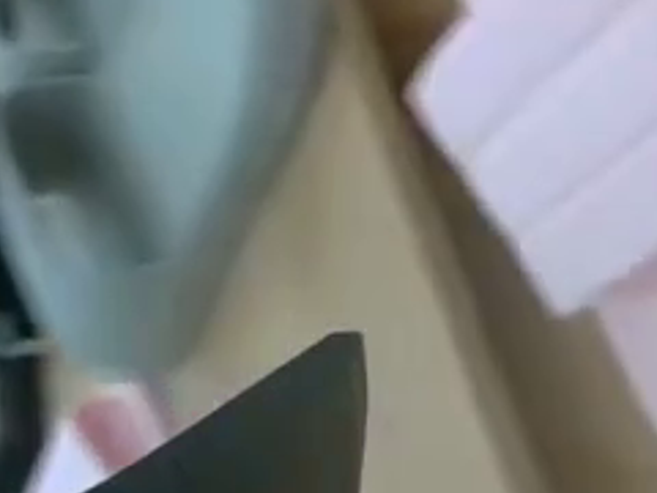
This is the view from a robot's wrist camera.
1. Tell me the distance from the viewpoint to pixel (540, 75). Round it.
20 centimetres.
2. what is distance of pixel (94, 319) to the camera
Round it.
35 centimetres.
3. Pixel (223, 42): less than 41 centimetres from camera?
Yes.
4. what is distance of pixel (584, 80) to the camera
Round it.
19 centimetres.
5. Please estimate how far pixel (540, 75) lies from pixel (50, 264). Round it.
20 centimetres.
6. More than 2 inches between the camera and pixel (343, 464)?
Yes.
